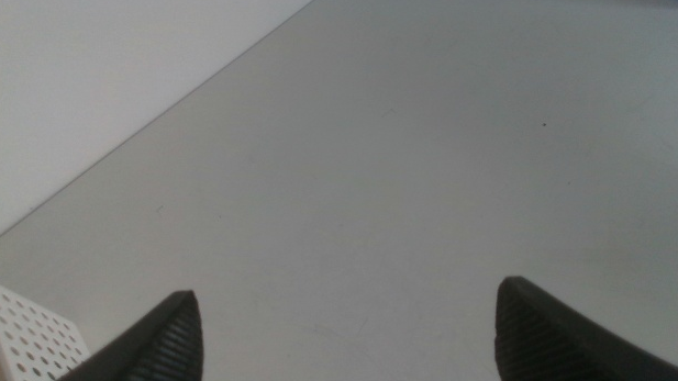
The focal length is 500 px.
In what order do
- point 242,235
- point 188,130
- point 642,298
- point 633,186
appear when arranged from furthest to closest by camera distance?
point 188,130 → point 242,235 → point 633,186 → point 642,298

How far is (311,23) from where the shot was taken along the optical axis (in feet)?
2.141

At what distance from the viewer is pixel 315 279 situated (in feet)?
1.544

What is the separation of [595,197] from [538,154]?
0.210 feet

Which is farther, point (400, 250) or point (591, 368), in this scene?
point (400, 250)

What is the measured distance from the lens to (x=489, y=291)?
42.7 centimetres

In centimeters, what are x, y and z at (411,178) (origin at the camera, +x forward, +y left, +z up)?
(50.0, -7.3, 1.2)

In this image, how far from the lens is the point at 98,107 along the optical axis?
0.568 metres

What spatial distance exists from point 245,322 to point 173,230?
0.143m

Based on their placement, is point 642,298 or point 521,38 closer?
point 642,298

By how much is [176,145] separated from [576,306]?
46.0 cm

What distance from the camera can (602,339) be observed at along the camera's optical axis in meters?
0.086

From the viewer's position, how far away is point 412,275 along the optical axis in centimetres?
45.0

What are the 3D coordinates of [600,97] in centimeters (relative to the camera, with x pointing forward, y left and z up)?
(49.5, -25.7, 9.2)

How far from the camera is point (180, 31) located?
573 millimetres

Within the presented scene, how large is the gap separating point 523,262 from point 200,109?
417mm

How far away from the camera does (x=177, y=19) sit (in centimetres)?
56.1

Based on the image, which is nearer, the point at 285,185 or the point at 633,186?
the point at 633,186

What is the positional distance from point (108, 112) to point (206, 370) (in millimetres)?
321

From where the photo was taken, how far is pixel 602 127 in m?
0.478

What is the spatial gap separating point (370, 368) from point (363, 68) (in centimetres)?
34.1

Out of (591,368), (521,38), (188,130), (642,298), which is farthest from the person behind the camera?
(188,130)

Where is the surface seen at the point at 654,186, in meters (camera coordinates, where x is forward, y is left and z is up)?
(0.438, -0.275, 0.004)
